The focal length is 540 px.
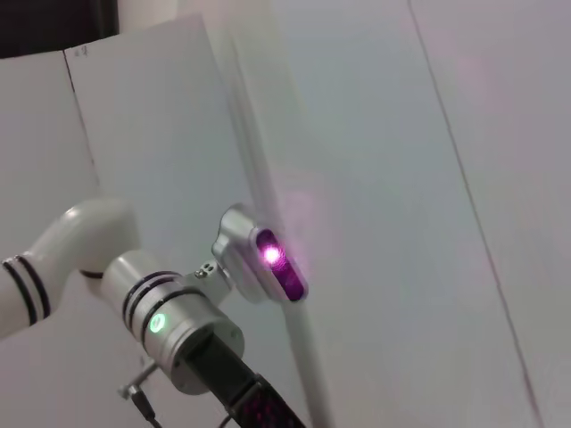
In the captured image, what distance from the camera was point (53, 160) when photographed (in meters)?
1.293

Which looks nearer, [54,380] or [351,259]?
[351,259]

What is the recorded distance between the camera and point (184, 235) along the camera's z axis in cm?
128.4

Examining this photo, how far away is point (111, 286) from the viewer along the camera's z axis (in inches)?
17.45

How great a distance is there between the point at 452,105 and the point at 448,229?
143mm

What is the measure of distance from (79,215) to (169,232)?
0.818 m

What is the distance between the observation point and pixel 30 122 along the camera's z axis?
4.276ft

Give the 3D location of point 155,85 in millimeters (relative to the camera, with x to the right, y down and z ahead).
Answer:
(-334, -322, 1337)

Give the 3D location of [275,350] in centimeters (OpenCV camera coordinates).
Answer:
(-3.8, 31.9, 127.6)

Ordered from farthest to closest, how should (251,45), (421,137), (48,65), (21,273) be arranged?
(48,65) → (251,45) → (421,137) → (21,273)

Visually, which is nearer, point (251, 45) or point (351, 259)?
point (351, 259)

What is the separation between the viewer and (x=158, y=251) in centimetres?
127.9

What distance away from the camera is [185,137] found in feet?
4.306

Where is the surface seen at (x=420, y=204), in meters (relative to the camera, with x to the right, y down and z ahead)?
(0.158, -0.014, 0.660)

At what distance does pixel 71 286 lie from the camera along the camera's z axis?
126.9 cm

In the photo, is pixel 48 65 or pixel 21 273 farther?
pixel 48 65

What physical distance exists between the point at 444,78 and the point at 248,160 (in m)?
0.755

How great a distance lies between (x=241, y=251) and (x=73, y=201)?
39.13 inches

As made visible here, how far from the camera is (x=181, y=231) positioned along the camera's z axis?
4.216 ft

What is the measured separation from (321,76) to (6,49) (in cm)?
355.3

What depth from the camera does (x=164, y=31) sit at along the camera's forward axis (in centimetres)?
136.5

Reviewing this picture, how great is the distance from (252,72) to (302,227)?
0.346 m

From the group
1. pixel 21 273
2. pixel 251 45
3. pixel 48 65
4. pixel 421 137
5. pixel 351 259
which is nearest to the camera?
pixel 21 273
